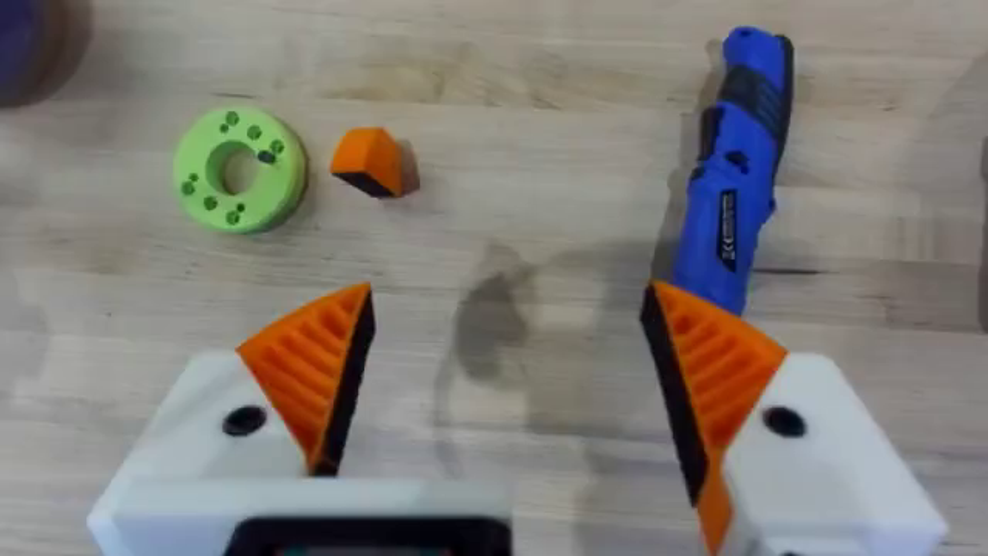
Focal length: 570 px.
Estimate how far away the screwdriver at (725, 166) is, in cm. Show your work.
Actual span: about 4.7 cm
Edge pixels: (698, 159), (774, 179)
Span in the image = sqrt((774 - 698)^2 + (179 - 159)^2) = 79 px
Distance from the camera = focal length * actual span / span in the image = 570 * 4.7 / 79 = 33.9 cm
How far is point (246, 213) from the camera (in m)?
0.388
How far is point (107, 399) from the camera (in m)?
0.411
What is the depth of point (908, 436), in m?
0.376
